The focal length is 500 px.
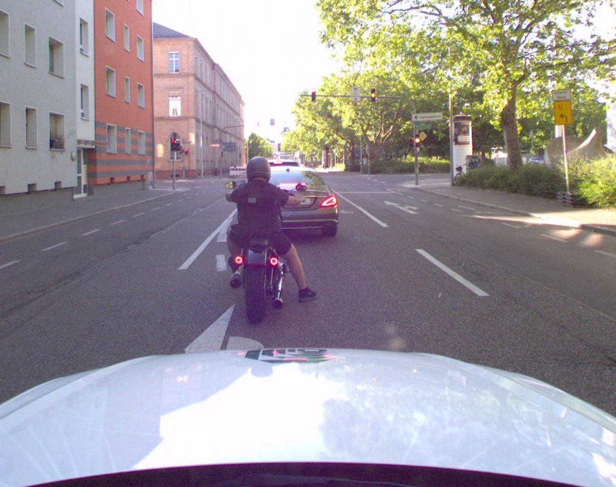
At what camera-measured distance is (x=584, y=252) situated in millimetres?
8632

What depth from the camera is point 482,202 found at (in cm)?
1810

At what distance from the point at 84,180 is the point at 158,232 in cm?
1208

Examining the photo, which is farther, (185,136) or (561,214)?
(185,136)

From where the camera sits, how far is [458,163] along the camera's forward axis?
32165 mm

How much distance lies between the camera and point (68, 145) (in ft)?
60.8

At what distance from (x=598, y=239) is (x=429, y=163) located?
43196mm

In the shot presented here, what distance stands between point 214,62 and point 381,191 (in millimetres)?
38948

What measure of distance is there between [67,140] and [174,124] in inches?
1164

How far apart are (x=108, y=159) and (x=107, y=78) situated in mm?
4156

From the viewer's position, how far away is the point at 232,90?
75.9m

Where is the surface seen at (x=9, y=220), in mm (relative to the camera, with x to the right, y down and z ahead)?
(-8449, -664, 13674)

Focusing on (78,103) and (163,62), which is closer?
(78,103)

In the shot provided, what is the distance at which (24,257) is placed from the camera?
8.68m

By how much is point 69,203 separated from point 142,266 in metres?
13.2

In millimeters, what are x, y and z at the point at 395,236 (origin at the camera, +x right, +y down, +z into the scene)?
(1709, -189, 10209)

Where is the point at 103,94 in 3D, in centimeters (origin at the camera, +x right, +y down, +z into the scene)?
(-958, -680, 2195)

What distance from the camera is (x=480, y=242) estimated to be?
9.56 meters

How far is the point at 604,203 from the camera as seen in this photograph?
14.2 meters

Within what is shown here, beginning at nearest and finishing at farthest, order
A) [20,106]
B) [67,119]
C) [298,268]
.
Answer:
[298,268] < [20,106] < [67,119]

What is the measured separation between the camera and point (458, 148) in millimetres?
31976

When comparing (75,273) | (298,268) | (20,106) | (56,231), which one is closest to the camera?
(298,268)

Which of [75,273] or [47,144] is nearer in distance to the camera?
[75,273]
